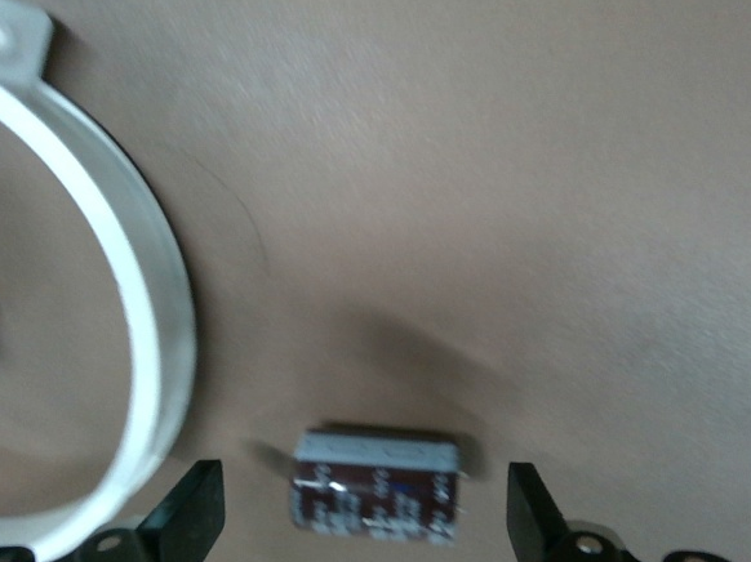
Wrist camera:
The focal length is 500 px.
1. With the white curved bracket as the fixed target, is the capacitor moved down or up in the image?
up
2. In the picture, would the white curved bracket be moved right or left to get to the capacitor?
right
